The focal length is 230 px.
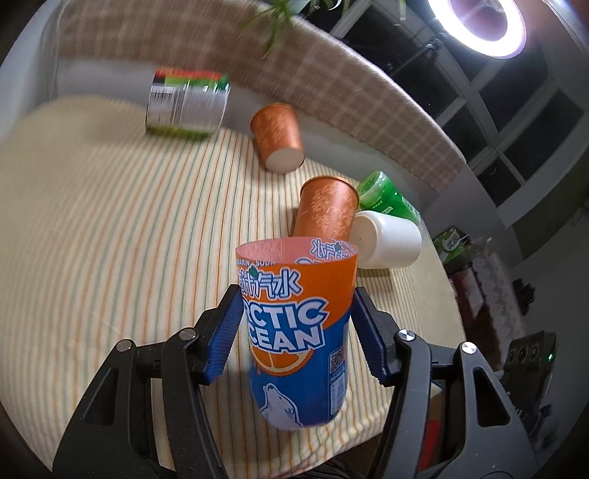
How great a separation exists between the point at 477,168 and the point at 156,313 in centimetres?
222.1

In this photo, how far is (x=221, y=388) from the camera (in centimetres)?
13.0

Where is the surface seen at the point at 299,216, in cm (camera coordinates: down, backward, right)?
(-1.7, -23.2, 0.4)

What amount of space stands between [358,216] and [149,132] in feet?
0.918

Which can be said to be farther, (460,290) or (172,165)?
(460,290)

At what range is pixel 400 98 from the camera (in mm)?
314

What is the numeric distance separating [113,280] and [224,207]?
131mm

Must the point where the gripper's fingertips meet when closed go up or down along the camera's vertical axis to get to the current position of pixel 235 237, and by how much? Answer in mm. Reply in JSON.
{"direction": "up", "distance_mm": 30}

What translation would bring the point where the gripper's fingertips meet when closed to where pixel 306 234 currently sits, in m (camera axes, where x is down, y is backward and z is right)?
(-0.033, -0.077, 0.011)

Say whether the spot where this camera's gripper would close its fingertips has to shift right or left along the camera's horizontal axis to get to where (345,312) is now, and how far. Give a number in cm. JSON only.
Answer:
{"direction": "right", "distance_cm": 2.3}

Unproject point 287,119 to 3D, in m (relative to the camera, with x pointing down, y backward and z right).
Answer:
(-0.152, -0.278, -0.010)

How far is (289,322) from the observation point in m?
0.088

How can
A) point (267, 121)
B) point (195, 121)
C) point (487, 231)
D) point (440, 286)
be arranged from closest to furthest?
1. point (195, 121)
2. point (267, 121)
3. point (440, 286)
4. point (487, 231)

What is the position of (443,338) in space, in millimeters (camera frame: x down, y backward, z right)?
(184, -303, 260)

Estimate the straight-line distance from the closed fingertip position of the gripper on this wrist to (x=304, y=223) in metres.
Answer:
0.098

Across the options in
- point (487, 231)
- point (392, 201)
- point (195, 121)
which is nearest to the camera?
point (195, 121)

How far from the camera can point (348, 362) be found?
0.197m

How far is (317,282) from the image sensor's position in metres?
0.087

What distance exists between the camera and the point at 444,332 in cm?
31.2

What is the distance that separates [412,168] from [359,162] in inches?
5.54

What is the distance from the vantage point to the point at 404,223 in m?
0.268

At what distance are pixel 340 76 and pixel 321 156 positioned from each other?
0.161 m

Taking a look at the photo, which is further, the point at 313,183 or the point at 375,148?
the point at 375,148

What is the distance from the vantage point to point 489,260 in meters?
0.808

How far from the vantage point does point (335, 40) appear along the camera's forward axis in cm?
23.7

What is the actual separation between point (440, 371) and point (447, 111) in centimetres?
160.7

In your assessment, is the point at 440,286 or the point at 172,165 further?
the point at 440,286
